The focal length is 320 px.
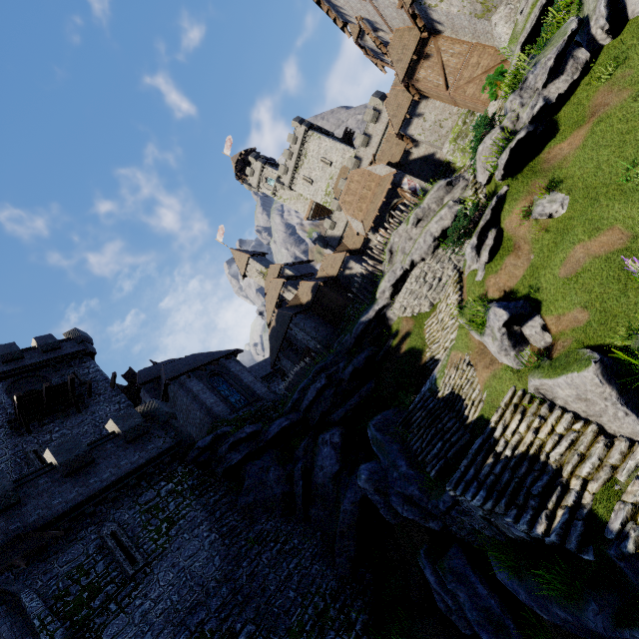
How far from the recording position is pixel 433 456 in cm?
1268

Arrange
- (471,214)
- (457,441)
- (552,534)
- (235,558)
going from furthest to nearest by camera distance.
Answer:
(235,558) → (471,214) → (457,441) → (552,534)

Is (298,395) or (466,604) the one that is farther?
(298,395)

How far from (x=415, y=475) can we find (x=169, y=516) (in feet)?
41.3

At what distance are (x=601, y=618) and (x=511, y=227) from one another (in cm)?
1158

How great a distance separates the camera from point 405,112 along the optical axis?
26.5 meters

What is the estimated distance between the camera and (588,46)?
37.6 ft

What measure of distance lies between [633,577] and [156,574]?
1690 centimetres

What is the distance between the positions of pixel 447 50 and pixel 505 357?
22.8 m

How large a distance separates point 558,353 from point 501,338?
5.61ft

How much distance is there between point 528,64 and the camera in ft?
40.6

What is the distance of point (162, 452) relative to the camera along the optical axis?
1845cm

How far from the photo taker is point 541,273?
10961mm

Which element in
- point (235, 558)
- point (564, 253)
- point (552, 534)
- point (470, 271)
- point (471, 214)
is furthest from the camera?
point (235, 558)

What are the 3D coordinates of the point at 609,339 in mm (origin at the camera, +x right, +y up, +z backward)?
(7021, -495, -7734)

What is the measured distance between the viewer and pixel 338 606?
14.8 metres

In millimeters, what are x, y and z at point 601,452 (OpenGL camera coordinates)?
(6704, -3168, -7594)

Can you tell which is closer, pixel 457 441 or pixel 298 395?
pixel 457 441

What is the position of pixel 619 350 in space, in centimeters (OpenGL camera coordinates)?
(744, -78, -793)

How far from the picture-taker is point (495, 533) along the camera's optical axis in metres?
9.36

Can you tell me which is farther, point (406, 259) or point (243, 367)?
point (243, 367)

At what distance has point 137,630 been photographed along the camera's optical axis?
12695mm

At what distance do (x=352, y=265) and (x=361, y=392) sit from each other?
1594 centimetres
